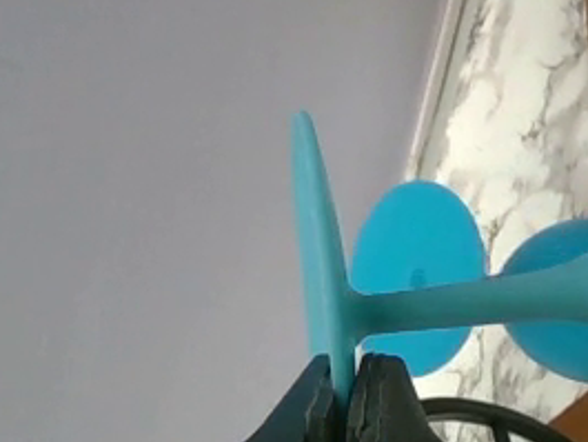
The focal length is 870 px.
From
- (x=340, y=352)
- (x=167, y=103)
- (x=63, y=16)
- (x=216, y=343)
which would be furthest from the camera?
(x=216, y=343)

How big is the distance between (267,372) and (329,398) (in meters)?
0.588

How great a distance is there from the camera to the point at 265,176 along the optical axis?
2.144 feet

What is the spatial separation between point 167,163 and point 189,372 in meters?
0.160

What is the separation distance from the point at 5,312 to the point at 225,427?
0.203 m

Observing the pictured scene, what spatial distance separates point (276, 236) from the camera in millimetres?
671

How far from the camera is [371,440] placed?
0.101 metres

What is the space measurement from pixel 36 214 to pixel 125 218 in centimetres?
5.9

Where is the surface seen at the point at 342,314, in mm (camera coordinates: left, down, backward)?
(-8, 15, -142)

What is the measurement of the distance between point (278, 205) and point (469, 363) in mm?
186

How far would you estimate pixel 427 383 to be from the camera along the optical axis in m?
0.670

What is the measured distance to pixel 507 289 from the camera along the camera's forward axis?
0.153 m

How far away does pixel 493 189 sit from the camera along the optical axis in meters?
0.638

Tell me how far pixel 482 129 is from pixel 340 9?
13.8 cm

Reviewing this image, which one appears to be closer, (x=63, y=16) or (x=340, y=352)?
(x=340, y=352)

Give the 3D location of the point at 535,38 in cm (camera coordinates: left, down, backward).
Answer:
(-17.6, -13.2, -62.4)

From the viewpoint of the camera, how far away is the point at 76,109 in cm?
56.4

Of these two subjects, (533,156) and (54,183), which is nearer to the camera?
(54,183)

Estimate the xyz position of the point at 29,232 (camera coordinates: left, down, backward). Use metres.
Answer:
(0.163, 0.008, -0.565)

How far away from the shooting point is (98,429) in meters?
0.624

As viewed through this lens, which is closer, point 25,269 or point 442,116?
point 25,269

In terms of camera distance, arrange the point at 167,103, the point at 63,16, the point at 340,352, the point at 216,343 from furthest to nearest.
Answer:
the point at 216,343
the point at 167,103
the point at 63,16
the point at 340,352

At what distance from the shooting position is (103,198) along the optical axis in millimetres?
586
